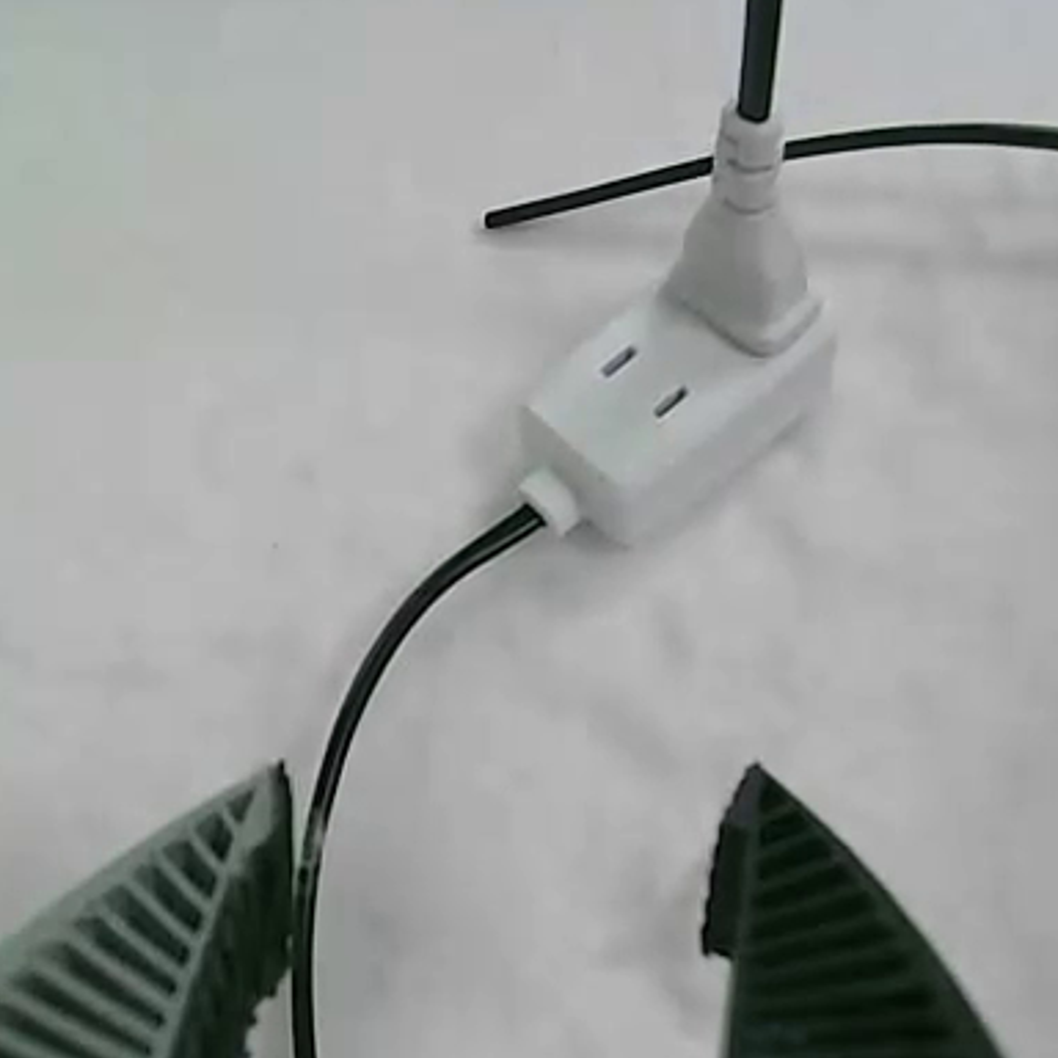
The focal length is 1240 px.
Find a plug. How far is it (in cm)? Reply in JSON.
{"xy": [692, 381], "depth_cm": 20.1}
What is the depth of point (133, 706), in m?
0.218
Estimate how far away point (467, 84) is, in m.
0.257
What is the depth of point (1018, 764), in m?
0.179
